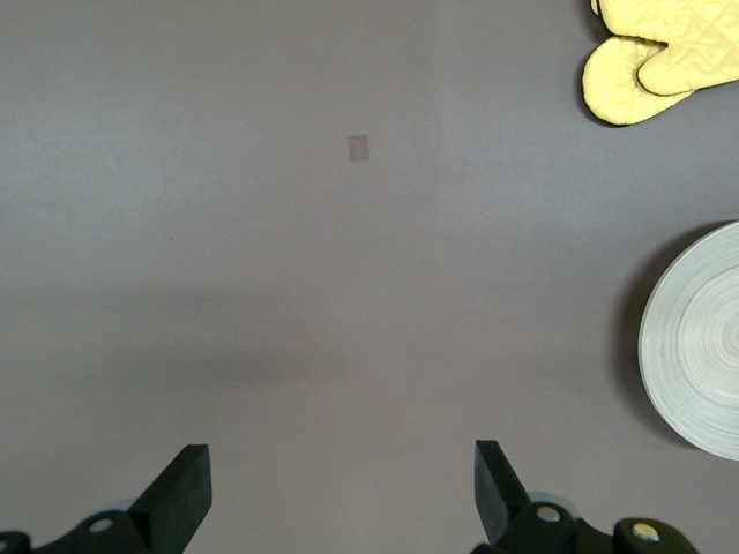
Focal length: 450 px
**Could you check if the spot at [46, 498] is closer to the camera than 300 millimeters? Yes or no?**
no

**How far is it from the spot at [219, 119] over to the spot at [664, 268], in millimeters?**
Just about 572 millimeters.

**Find the depth of the spot at [219, 119]. Give it in millimeters.**
Approximately 531 millimeters.

**Would the spot at [498, 107] be more than 400 millimeters from the camera in this shot? Yes or no?**
yes

**Please verify whether the lens is less than 780 millimeters from the spot at [462, 468]. Yes or no?**
yes

**How far is the spot at [73, 338] from me, looking through this camera, in millimeters?**
I'd say 563 millimeters.

**What distance is there between the spot at [498, 107] and the spot at [46, 498], in millimeters?**
That's roughly 764 millimeters.

